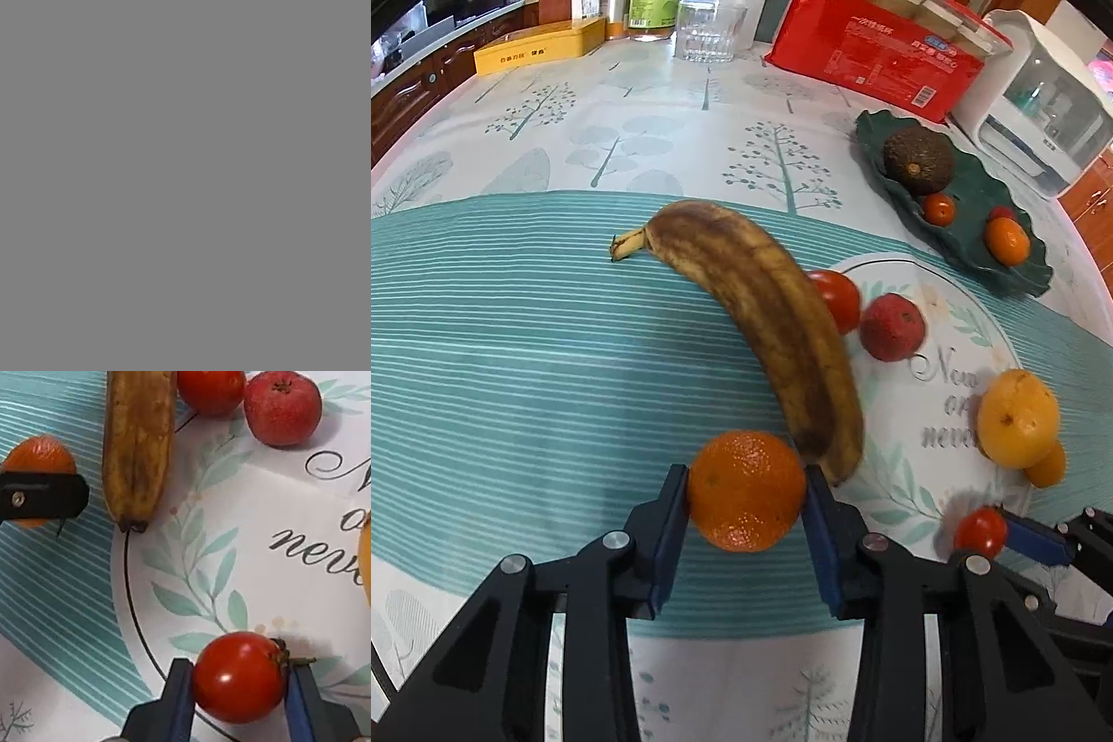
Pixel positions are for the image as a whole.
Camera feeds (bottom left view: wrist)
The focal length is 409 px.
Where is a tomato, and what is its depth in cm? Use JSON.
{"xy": [239, 685], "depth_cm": 10.8}
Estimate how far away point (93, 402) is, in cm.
21.7
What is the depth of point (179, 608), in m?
0.154
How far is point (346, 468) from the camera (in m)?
0.166
